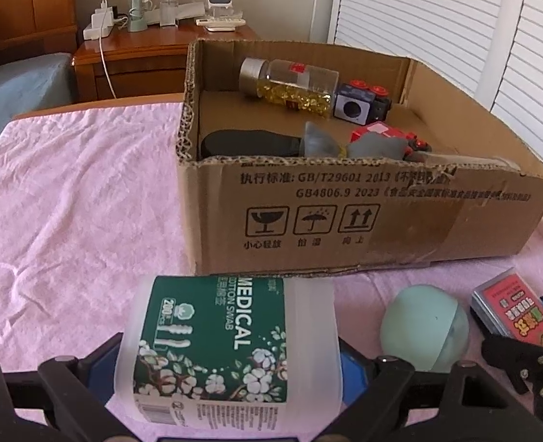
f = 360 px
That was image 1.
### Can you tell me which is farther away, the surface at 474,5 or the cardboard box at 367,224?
The surface at 474,5.

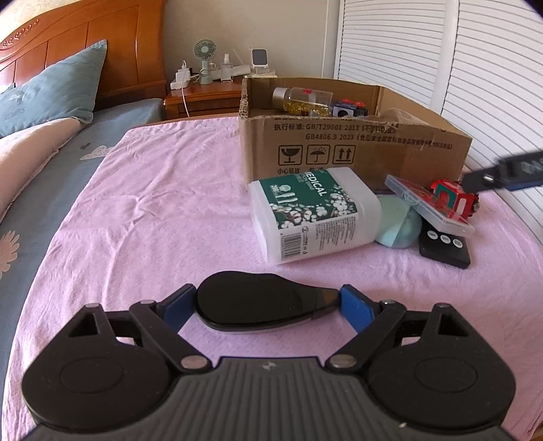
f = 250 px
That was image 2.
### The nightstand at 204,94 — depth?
790 millimetres.

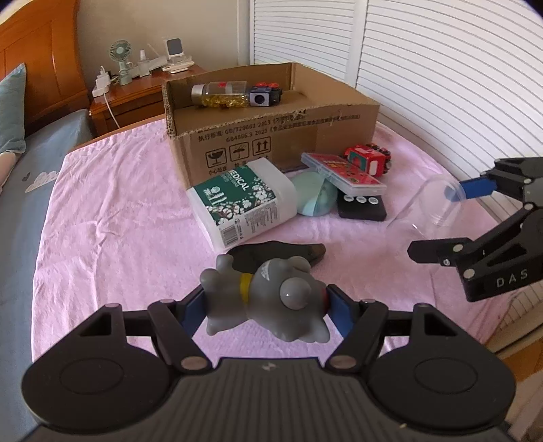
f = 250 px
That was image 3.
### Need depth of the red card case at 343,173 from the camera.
238 millimetres.

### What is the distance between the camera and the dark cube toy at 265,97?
371 millimetres.

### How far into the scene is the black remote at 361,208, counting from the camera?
241 millimetres.

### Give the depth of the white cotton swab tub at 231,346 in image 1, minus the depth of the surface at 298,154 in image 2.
-84 millimetres.

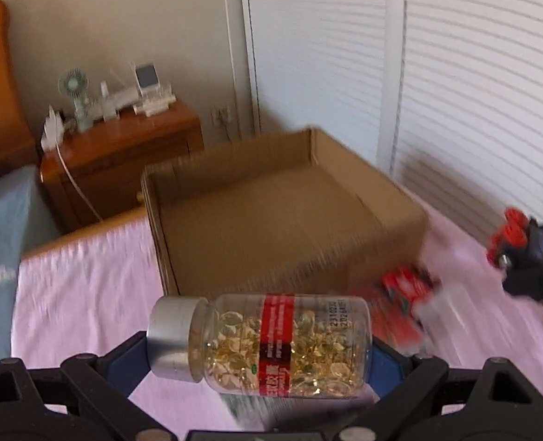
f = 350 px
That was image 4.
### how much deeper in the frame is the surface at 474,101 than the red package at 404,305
198 millimetres.

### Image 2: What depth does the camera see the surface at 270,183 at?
177 millimetres.

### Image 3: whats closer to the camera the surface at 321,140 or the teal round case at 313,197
The teal round case at 313,197.

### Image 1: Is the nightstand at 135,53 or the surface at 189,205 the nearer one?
The surface at 189,205.

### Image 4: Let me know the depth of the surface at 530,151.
423 millimetres.

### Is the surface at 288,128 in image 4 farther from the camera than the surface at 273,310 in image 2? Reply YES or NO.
YES.

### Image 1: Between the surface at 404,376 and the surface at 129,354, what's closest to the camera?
The surface at 404,376.

